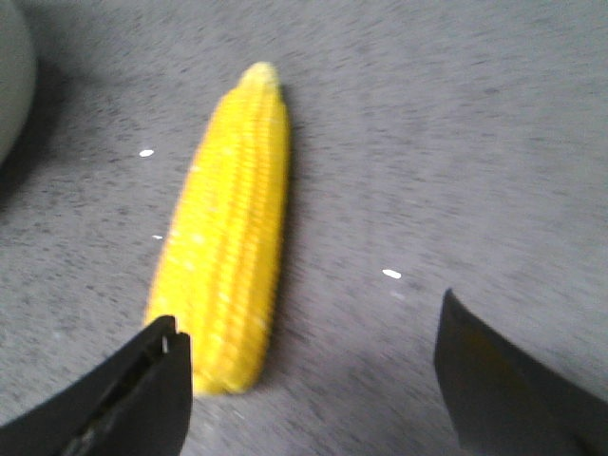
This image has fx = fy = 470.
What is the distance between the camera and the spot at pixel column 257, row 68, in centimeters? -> 29.6
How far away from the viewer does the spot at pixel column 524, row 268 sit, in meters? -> 0.232
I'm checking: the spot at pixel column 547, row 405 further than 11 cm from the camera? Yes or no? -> no
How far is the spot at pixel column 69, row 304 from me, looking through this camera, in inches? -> 9.7
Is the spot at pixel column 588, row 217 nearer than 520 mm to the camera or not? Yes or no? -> yes
